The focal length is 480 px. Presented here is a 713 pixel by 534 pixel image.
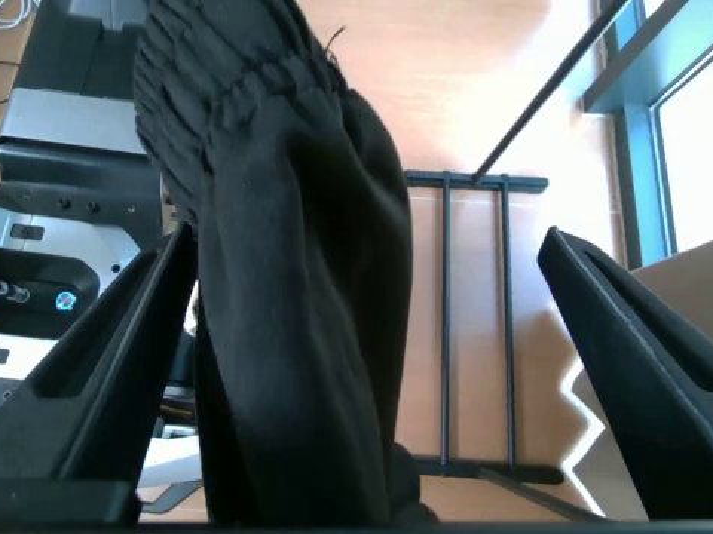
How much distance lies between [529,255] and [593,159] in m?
0.36

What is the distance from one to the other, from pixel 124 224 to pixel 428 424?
94.4cm

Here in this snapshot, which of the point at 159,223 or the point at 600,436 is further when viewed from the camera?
the point at 600,436

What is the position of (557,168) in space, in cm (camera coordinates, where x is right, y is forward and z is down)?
(56.7, 138.0, -28.0)

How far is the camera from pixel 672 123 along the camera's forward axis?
1.32 metres

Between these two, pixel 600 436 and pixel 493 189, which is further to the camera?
pixel 493 189

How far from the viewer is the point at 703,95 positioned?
1.22 meters

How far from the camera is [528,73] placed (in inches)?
57.49

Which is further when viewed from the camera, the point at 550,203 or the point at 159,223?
the point at 550,203

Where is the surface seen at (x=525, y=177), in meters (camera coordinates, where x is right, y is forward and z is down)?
(0.462, 1.342, -0.248)

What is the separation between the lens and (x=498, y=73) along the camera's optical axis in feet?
4.77

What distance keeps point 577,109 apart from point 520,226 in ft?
1.40

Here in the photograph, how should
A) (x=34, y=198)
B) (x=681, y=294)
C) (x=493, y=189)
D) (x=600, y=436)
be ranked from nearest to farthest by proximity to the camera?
(x=34, y=198)
(x=681, y=294)
(x=600, y=436)
(x=493, y=189)

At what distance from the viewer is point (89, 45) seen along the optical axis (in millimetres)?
438

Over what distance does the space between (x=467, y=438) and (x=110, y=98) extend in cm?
105.8

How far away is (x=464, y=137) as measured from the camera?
1.39m

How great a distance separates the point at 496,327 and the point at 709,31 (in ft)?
2.74

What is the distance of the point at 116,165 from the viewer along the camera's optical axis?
42.5 centimetres

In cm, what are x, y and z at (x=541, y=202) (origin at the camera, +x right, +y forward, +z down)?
(50.9, 134.8, -17.9)

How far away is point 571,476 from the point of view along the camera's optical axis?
1.15 m

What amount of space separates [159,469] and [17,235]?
652 mm

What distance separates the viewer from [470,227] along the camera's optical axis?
1.31m

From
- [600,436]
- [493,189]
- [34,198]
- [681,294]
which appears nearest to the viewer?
[34,198]
